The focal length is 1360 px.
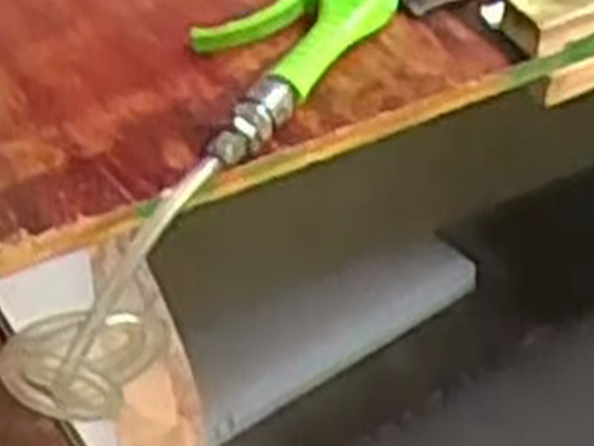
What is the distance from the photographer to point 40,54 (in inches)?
27.23

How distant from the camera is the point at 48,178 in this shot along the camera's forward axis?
623 millimetres

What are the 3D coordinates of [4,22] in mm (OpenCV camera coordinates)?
(-153, -105, 716)

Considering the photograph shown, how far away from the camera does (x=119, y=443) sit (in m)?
1.43

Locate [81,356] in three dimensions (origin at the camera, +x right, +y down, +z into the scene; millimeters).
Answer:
(-99, 62, 631)

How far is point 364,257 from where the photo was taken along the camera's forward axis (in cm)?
178.0

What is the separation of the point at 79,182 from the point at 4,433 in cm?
19.6

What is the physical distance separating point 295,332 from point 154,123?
1206 millimetres

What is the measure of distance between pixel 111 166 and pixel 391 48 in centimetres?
16.3

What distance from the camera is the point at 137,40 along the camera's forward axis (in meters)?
0.71

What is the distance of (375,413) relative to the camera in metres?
1.67

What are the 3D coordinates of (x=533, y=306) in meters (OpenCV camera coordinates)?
(0.323, 0.114, 1.841)

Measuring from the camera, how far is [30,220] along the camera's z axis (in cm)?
60.3

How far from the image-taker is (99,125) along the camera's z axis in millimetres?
652

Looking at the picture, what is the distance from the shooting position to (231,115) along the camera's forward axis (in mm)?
630
